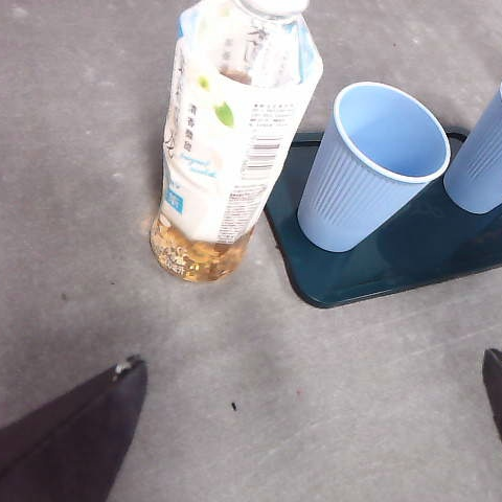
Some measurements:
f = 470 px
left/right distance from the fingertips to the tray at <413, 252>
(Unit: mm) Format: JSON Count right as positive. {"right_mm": 86}
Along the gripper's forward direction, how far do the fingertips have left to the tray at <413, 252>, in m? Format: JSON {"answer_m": 0.290}
